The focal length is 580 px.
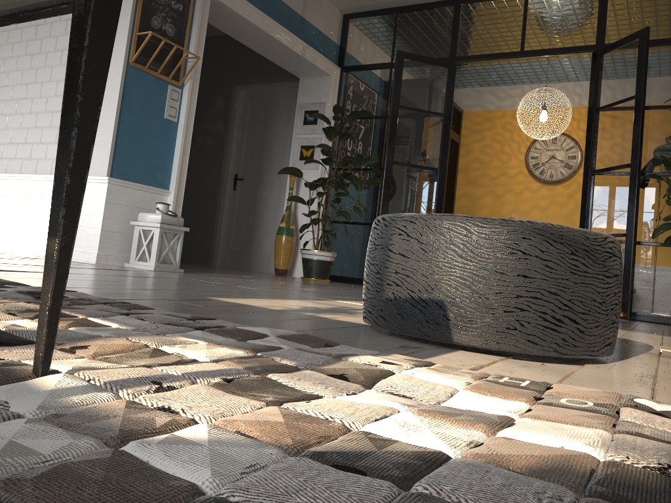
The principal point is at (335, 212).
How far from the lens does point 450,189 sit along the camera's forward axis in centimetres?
819

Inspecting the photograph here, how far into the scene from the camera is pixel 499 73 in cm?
777

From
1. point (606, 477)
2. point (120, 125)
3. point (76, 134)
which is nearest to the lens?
point (606, 477)

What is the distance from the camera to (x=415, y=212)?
560 centimetres

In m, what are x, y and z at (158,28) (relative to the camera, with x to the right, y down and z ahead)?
(-1.30, -1.35, 4.26)

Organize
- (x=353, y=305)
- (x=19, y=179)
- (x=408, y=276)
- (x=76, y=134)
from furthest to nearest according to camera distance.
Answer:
(x=19, y=179), (x=353, y=305), (x=408, y=276), (x=76, y=134)

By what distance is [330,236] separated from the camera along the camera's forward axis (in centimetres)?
627

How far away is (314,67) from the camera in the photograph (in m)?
6.13

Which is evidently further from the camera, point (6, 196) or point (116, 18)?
point (6, 196)

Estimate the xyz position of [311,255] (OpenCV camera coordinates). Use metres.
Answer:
(-0.22, 0.41, 5.41)

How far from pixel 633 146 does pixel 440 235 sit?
148 inches

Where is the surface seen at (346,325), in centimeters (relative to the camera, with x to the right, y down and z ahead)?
(3, 34, 173)

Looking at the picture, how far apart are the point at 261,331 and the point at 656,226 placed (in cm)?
453

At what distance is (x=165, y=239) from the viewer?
13.1ft

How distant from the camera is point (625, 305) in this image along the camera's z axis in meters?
4.41

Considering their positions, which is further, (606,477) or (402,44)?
(402,44)

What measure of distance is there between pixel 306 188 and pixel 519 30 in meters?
2.66

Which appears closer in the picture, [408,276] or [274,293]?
[408,276]

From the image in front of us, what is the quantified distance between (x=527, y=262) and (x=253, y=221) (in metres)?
5.88

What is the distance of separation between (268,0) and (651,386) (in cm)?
494

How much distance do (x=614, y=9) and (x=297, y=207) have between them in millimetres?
3587

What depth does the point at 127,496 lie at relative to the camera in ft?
1.18

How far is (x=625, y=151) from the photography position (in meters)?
4.64
